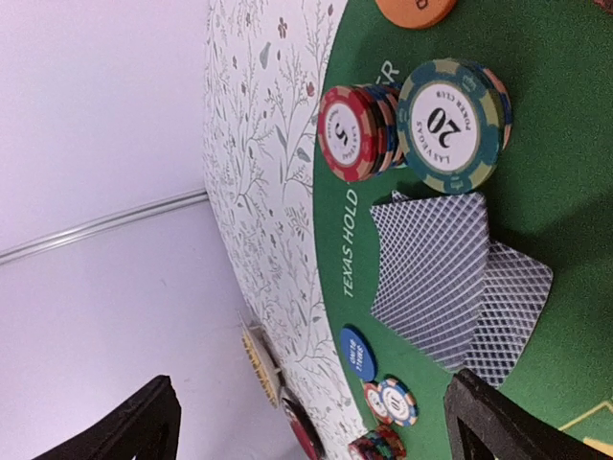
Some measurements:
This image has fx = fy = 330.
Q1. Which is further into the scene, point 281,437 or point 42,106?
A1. point 281,437

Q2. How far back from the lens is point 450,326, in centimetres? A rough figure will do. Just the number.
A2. 13

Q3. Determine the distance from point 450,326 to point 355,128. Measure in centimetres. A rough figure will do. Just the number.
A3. 9

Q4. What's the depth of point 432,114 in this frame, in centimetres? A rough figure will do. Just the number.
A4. 9

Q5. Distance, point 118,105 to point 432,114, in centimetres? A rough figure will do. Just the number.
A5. 55

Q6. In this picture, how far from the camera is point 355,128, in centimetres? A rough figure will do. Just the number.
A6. 12

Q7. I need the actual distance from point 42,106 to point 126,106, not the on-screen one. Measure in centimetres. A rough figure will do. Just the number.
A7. 15

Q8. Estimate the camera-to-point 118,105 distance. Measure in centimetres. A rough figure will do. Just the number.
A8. 46

